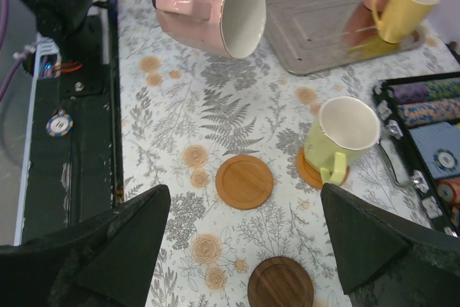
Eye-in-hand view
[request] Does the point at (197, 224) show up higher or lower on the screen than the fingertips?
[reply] Lower.
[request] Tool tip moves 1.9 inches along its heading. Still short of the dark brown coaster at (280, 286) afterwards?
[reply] Nope.
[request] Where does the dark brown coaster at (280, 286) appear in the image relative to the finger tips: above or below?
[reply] Below.
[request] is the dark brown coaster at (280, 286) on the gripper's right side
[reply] Yep.
